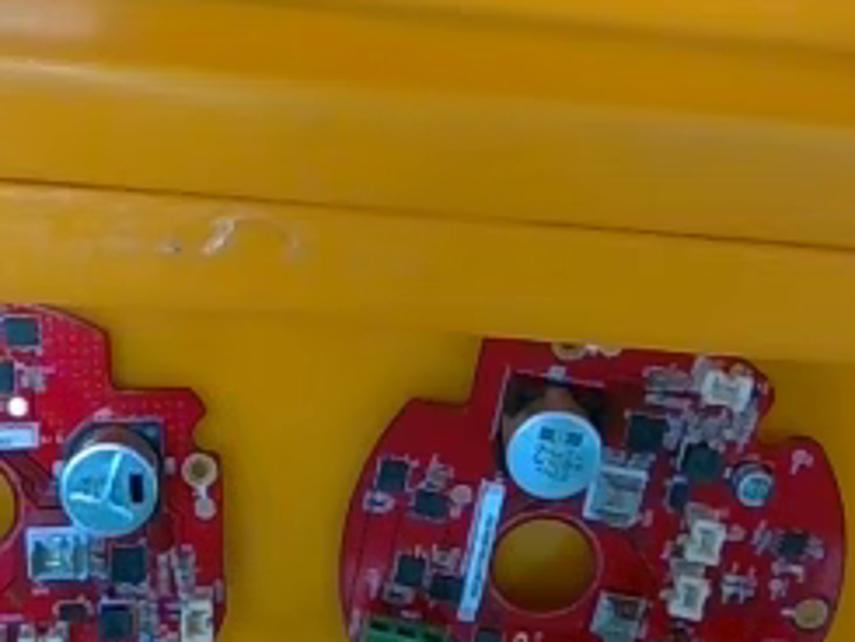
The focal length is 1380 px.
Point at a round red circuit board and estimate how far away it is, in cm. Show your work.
Location: (713, 573)
Opposite edges: (348, 536), (835, 606)
Span in pixels = sqrt((835 - 348)^2 + (606 - 536)^2) = 492 px
Physical span: about 9.1 cm
Depth = focal length * physical span / span in pixels = 1380 * 9.1 / 492 = 25.5 cm
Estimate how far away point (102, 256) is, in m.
0.169
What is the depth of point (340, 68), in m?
0.174
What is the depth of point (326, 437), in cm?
25.0
